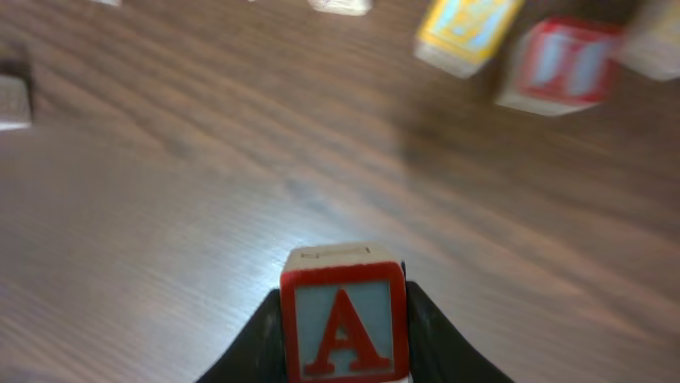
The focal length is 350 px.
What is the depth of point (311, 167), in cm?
19.2
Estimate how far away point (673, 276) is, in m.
0.163
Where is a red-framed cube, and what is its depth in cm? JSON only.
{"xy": [343, 286], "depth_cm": 8.2}
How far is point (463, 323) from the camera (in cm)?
18.4
